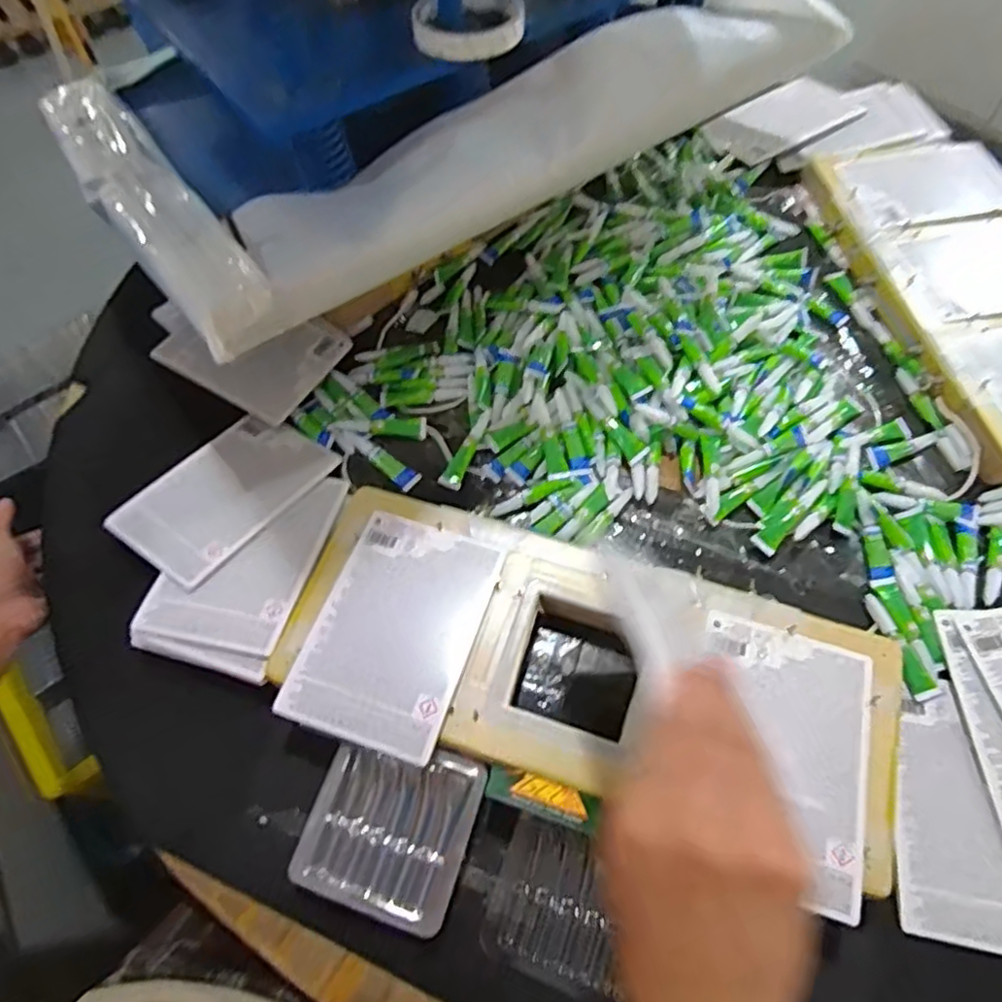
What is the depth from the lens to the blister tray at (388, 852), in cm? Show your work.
Opposite edges: (445, 751), (381, 923)
Actual size parallel to the image plane ≈ 12.3 cm
Size in the image = √((445 − 381)² + (923 − 751)²) = 184 px
Focal length ≈ 660 px
Distance from the camera = focal length × actual size ÷ size in the image = 660 × 12.3 ÷ 184 = 44.1 cm
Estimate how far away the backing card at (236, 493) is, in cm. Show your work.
Opposite edges: (144, 560), (298, 431)
Actual size parallel to the image plane ≈ 17.4 cm
Size in the image = √((298 − 144)² + (560 − 431)²) = 201 px
Distance from the camera = focal length × actual size ÷ size in the image = 660 × 17.4 ÷ 201 = 57.1 cm
